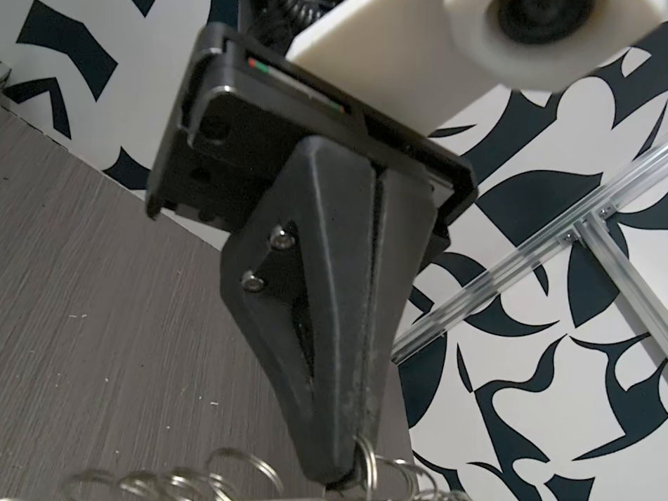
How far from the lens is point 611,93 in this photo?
0.678 m

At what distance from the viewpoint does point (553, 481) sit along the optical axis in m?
0.595

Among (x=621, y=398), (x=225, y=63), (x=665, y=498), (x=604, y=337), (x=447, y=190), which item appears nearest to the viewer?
(x=225, y=63)

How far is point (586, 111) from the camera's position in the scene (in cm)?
69.2

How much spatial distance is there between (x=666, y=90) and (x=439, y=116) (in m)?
0.700

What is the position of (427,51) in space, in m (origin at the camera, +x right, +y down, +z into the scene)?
(0.024, -0.048, 0.131)

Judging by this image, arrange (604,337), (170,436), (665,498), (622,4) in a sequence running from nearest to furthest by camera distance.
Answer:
(622,4)
(170,436)
(665,498)
(604,337)

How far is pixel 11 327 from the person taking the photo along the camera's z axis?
41.7cm

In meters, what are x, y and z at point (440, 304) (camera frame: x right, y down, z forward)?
(0.200, 0.101, 0.884)

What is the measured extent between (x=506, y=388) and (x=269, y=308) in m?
0.668

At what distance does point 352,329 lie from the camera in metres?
0.118

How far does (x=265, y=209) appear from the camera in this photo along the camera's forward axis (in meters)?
0.145

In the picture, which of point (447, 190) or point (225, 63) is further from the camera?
point (447, 190)

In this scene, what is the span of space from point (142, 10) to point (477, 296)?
64.0cm

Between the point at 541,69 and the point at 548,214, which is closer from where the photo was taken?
the point at 541,69

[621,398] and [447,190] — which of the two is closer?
[447,190]

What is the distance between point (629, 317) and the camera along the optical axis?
641 mm

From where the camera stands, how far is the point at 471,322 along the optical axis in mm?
847

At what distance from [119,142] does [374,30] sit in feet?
2.103

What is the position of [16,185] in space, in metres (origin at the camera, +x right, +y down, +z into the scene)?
(-0.337, -0.061, 0.521)

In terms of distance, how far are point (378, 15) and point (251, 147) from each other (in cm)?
4.4

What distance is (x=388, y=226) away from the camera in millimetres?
132

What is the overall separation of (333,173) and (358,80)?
3.4 centimetres
